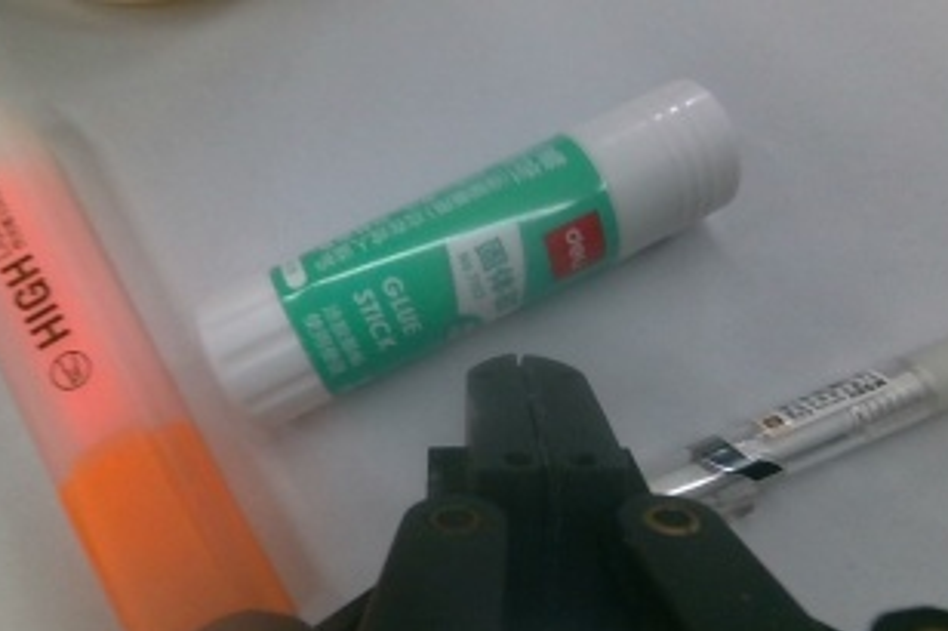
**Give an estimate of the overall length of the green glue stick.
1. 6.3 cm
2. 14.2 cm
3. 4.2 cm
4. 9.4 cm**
4

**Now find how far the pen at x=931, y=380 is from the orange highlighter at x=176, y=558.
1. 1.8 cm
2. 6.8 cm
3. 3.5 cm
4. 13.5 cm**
4

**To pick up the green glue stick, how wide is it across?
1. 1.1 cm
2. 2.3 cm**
2

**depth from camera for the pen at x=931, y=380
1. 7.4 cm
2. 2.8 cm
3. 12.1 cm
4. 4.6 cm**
3

